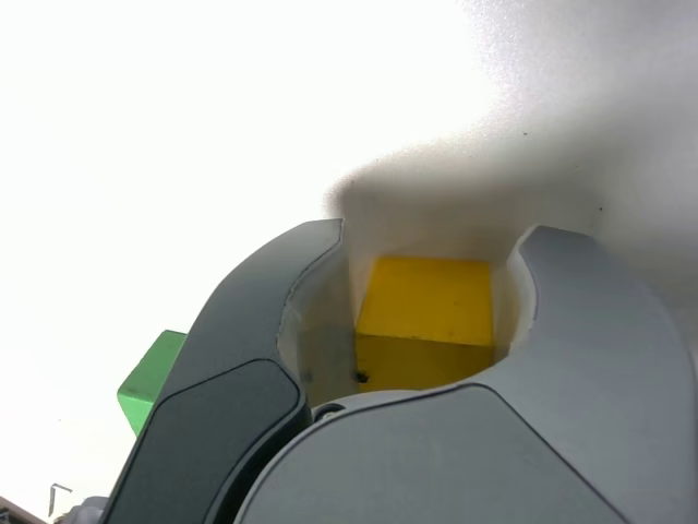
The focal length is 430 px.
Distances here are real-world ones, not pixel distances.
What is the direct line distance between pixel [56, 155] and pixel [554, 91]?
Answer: ~17.8 cm
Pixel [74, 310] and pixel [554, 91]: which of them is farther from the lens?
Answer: Pixel [74, 310]
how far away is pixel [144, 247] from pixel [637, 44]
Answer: ~18.4 cm
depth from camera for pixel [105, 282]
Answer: ~20.5 cm
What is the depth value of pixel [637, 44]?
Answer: ~10.3 cm
